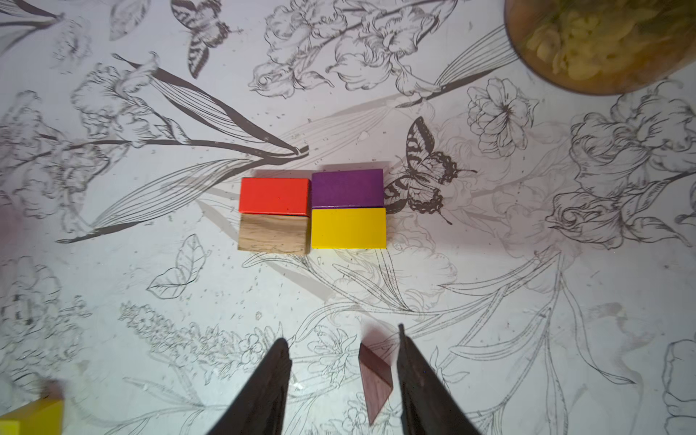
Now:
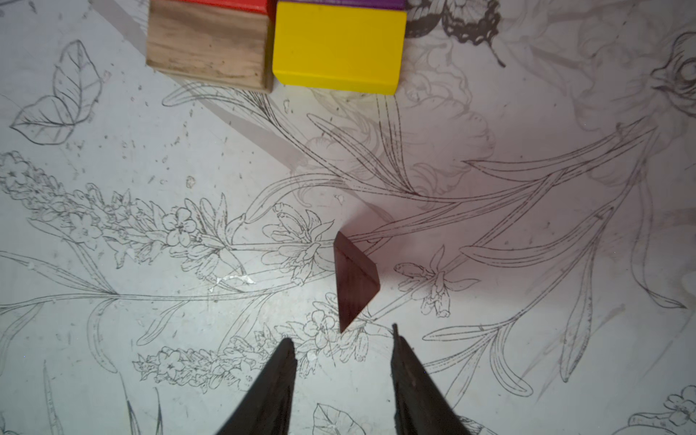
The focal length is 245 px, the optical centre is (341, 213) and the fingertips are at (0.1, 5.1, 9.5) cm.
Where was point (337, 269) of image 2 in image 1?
[362, 373]
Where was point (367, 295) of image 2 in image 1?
[385, 394]
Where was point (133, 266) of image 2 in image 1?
[217, 382]
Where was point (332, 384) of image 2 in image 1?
out of view
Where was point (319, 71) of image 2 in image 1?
[338, 244]
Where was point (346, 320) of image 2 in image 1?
[372, 414]
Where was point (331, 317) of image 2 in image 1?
[362, 413]
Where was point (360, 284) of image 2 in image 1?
[379, 386]
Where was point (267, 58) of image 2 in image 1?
[307, 239]
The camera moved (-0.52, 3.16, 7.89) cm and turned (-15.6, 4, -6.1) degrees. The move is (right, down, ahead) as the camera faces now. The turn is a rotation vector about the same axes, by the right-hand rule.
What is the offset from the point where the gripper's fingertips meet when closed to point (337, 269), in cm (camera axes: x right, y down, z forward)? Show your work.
Match in image 1: (362, 373)
Lens distortion: small, but non-square pixels can throw off triangulation
Depth ≈ 11.2 cm
Right of the camera ≈ -0.2 cm
Down from the camera ≈ 2.4 cm
From the fingertips = (right, down, depth) − fingertips = (-0.2, 2.4, 11.2) − (0.1, 5.1, 9.5) = (-0.3, -2.7, 1.7) cm
Between the fingers? no
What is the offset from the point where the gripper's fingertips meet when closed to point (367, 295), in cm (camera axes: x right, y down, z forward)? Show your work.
Match in image 1: (385, 394)
Lens distortion: small, but non-square pixels can throw off triangulation
Depth ≈ 11.3 cm
Right of the camera ≈ 1.2 cm
Down from the camera ≈ 3.5 cm
From the fingertips = (right, down, depth) − fingertips = (1.2, 3.5, 11.3) − (0.1, 5.1, 9.5) = (1.1, -1.6, 1.8) cm
Between the fingers? no
